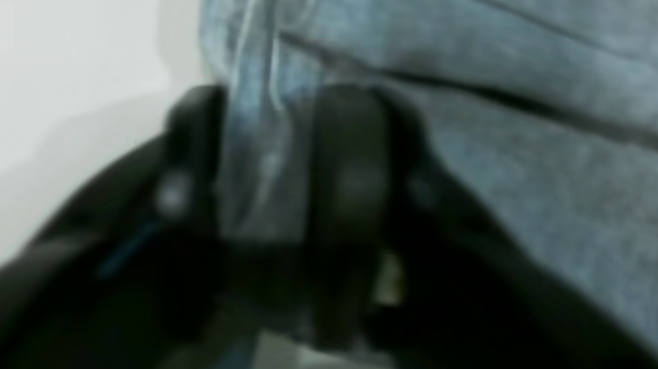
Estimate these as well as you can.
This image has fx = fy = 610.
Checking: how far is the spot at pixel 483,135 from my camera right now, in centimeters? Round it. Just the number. 13
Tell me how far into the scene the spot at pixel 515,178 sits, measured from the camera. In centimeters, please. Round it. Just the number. 13
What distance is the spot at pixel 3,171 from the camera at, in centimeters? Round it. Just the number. 11
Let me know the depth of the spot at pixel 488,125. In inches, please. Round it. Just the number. 5
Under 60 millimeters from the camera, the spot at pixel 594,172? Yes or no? no
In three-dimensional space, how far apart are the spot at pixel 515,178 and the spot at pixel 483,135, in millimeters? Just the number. 12
